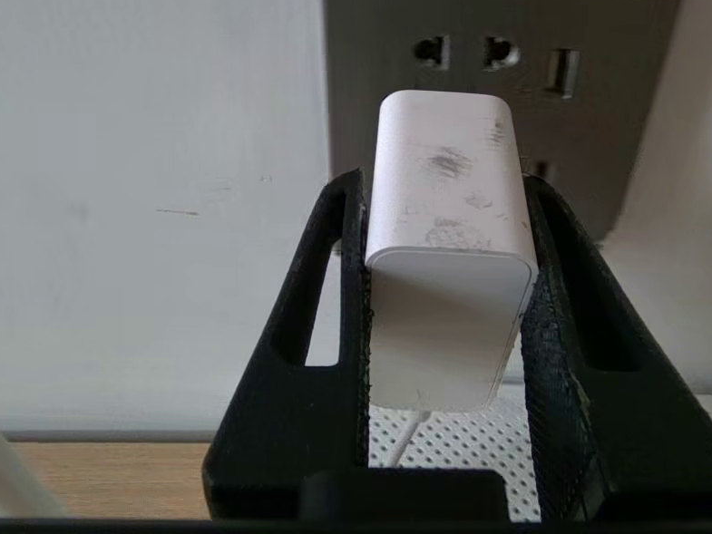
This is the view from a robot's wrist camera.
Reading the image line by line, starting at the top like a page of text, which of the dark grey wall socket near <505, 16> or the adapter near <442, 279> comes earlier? The dark grey wall socket.
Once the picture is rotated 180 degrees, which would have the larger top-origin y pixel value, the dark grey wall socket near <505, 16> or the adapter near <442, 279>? The dark grey wall socket.
